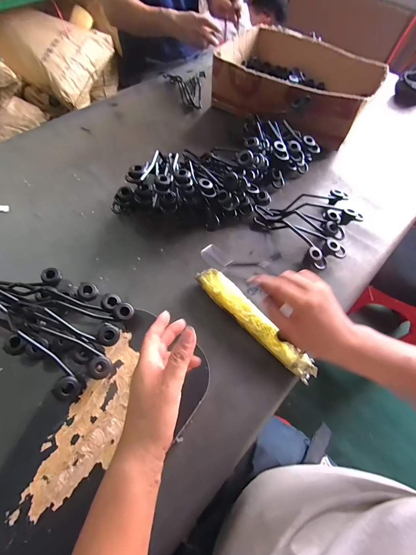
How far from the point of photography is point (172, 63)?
1100 mm

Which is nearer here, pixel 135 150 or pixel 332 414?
pixel 135 150

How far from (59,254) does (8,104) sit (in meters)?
1.426

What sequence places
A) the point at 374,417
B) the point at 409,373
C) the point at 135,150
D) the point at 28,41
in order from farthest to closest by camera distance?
the point at 28,41 > the point at 374,417 > the point at 135,150 > the point at 409,373

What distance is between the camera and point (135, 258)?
0.531m

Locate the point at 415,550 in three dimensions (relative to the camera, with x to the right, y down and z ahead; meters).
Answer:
(0.170, 0.224, 0.212)

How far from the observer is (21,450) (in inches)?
13.71

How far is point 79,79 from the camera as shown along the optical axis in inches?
56.85

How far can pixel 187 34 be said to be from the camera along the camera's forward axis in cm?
81.2

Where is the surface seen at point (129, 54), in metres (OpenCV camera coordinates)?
(-0.313, -0.886, 1.028)

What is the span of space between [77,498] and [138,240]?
42.5cm

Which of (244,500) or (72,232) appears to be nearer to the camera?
(244,500)

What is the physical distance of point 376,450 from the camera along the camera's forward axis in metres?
0.970

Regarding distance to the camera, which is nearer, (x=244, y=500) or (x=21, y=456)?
(x=21, y=456)

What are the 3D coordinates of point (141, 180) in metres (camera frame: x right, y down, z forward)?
(-0.124, -0.182, 0.484)

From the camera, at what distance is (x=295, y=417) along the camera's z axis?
1053 millimetres

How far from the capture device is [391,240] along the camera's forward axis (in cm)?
57.2

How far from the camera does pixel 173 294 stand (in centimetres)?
48.8

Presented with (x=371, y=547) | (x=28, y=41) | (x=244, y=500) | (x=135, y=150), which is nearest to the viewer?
(x=371, y=547)

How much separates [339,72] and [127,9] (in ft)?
2.244

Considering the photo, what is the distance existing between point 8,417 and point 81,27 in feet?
6.405

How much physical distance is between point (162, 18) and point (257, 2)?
1002 millimetres

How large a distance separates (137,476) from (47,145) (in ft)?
2.545
